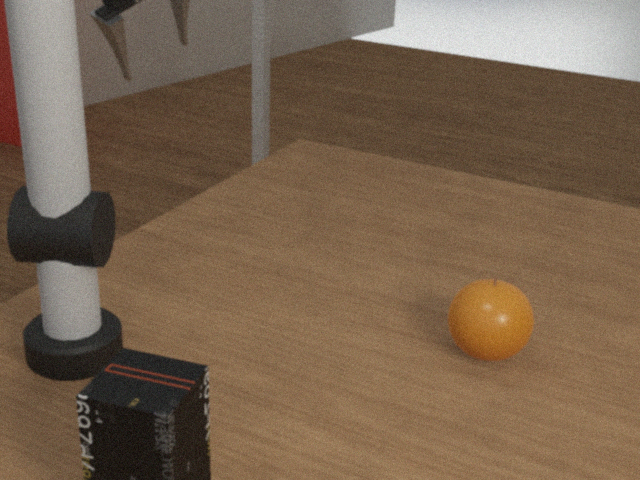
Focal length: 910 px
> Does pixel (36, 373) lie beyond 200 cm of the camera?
no
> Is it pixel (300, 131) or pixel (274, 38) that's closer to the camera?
pixel (300, 131)
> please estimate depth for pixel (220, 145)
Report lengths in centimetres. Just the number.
364
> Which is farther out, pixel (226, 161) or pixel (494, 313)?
pixel (226, 161)
